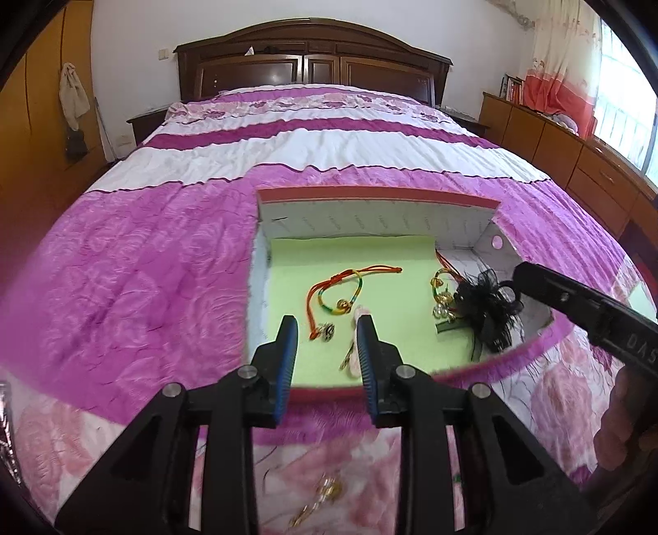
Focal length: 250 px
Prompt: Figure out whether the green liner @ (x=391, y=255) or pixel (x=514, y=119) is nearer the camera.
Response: The green liner @ (x=391, y=255)

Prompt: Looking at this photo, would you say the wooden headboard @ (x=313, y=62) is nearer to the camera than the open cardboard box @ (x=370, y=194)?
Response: No

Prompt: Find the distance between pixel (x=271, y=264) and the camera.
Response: 27 cm

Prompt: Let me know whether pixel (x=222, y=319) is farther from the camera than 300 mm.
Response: No

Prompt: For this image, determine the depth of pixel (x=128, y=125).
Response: 134 cm

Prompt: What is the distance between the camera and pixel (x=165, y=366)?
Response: 17 cm

